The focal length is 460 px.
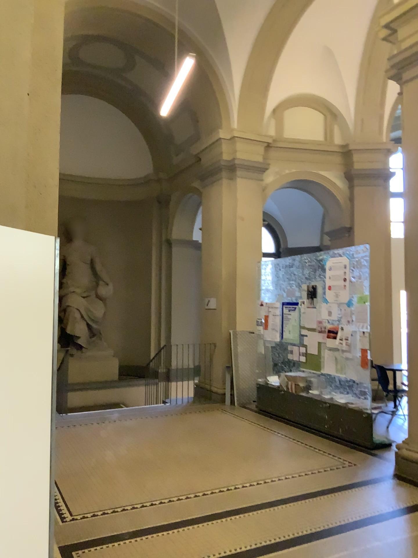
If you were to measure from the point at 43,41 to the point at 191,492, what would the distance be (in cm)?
363

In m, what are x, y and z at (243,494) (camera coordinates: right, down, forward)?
(0.31, 1.94, 4.06)

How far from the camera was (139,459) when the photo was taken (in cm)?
491

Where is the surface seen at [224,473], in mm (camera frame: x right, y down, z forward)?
(159, 1969, 4578)

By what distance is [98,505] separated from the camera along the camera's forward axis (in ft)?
12.3

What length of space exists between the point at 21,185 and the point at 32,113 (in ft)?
1.45

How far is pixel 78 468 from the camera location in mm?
4551

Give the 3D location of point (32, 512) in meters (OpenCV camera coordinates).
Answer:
(-0.73, 0.99, 1.93)

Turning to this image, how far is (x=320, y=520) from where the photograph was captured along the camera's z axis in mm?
3574

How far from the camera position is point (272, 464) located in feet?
16.0

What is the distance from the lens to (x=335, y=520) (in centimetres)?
357

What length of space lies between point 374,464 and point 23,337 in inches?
166

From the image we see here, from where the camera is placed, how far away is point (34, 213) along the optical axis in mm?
2471

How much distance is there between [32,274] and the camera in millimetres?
1959

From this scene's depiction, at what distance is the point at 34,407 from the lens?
1.95 metres
